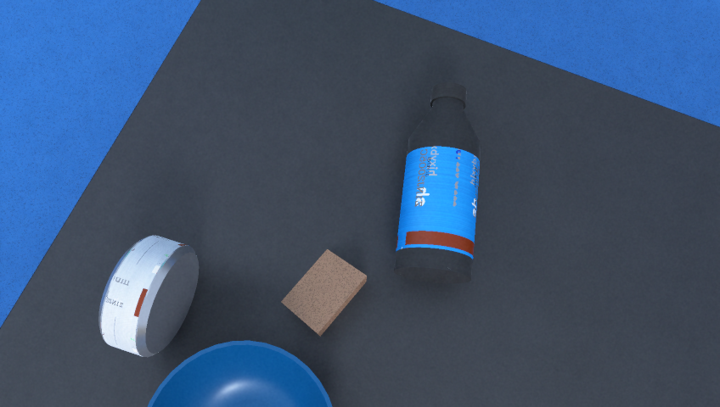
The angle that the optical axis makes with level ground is 73 deg.
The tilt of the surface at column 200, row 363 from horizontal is 70 deg.
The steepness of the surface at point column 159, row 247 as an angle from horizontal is 50 deg.
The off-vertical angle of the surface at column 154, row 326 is 0 deg.
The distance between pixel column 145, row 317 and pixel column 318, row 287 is 133 mm.
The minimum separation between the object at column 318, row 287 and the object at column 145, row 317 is 69 mm.
